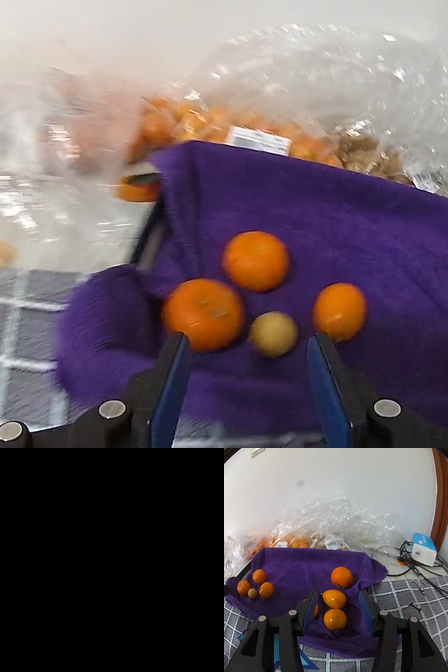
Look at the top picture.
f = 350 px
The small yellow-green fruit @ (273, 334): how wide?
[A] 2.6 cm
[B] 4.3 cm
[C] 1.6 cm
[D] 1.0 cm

A

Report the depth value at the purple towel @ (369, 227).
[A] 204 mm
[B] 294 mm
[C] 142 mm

B

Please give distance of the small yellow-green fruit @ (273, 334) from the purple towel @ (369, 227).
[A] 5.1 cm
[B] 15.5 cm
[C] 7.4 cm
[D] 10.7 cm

B

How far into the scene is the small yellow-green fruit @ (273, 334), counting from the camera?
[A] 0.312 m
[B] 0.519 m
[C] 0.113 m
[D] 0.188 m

D

